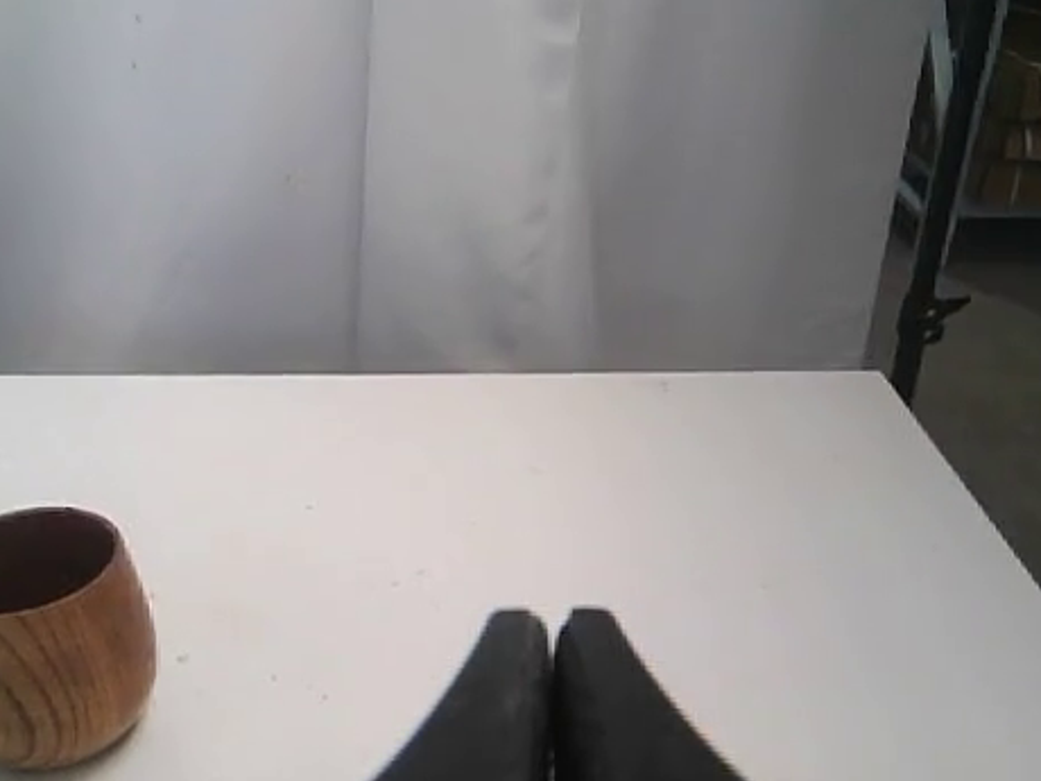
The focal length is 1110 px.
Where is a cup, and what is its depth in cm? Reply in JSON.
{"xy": [37, 639], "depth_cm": 38.4}
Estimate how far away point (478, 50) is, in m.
0.822
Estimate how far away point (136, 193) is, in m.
0.844
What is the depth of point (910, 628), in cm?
53.7
